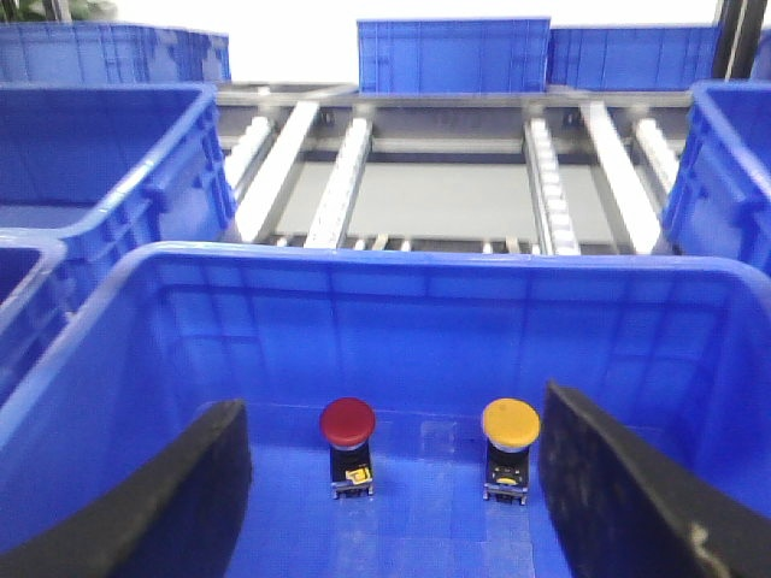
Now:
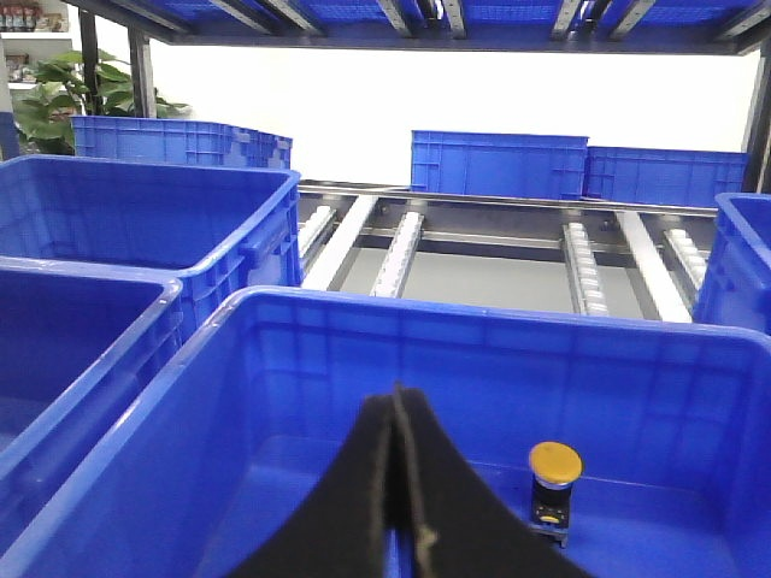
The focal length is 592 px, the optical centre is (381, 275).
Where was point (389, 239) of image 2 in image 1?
[334, 152]
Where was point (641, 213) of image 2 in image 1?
[608, 107]
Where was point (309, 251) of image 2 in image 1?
[245, 172]
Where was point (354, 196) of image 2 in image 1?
[291, 107]
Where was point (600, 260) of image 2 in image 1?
[564, 161]
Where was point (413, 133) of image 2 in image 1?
[359, 24]
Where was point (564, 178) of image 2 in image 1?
[526, 65]
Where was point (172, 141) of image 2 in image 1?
[87, 50]
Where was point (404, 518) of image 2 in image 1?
on the gripper
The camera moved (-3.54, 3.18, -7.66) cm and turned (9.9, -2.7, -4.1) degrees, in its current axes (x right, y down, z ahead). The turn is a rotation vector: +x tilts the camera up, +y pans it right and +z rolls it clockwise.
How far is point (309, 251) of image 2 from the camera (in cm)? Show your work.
In image 1: (245, 172)
Lens distortion: small
Corrected for the turn = (245, 172) rotated by (-9.9, 2.7, 4.1) degrees = (280, 268)
Parallax in x = 280 − 309 = -29 px
Pixels from centre = 280 − 381 = -101 px
Depth = (focal length × move right − pixels from centre × move ahead) / parallax = (592 × (-3.54) − (-101) × (-7.66)) / (-29) = (-2095.68 − 773.66) / (-29) = -2869.34 / (-29) = 98.9 cm
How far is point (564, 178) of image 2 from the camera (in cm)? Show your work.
In image 1: (526, 65)
Lens distortion: small
Corrected for the turn = (526, 65) rotated by (-9.9, 2.7, 4.1) degrees = (560, 184)
Parallax in y = 184 − 178 = 6 px, too small to triangulate
Depth by eye ≈ 144.5 cm
